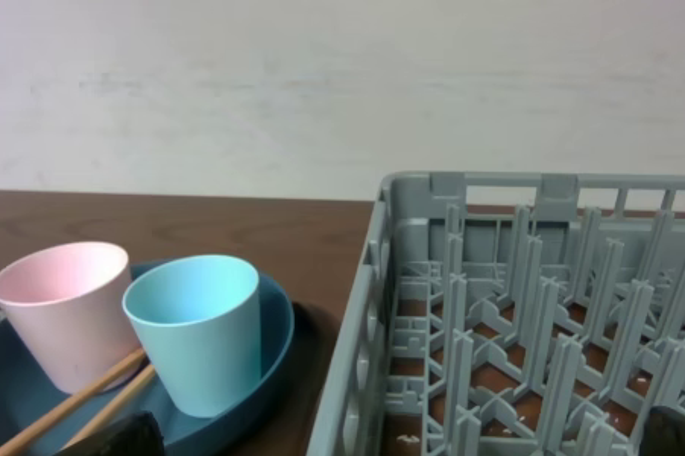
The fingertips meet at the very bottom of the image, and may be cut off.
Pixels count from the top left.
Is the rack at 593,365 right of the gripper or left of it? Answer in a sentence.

To line up with the rack at 593,365, the gripper must shift right.

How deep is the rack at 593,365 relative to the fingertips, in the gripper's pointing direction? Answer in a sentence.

The forward offset of the rack at 593,365 from the gripper's fingertips along the gripper's pointing direction is 21.1 cm.

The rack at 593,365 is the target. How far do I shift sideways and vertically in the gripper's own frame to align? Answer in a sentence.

To center the rack at 593,365 on the tool axis, the gripper moves 13.9 cm right and 12.9 cm down.

